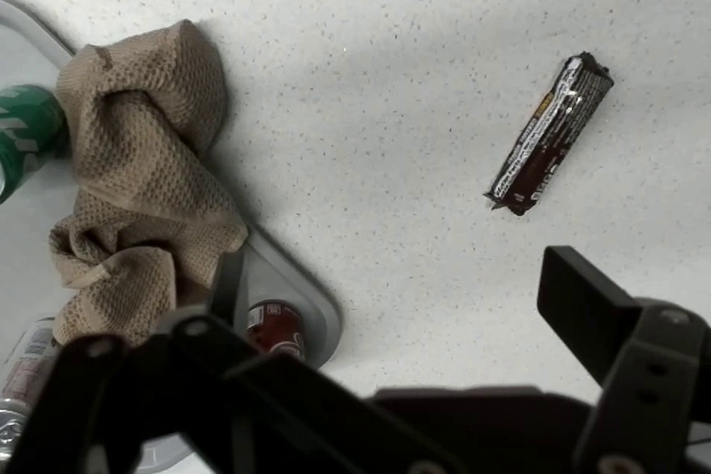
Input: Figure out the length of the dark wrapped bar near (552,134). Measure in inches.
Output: I'd put the dark wrapped bar near (552,134) at 4.8 in.
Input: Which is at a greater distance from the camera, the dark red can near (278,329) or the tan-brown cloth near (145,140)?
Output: The dark red can is further away.
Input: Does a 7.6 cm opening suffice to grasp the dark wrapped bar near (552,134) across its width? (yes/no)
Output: Yes
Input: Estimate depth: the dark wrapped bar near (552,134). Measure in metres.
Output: Roughly 0.395 m from the viewpoint.
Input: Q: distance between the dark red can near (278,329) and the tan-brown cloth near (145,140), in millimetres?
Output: 190 mm
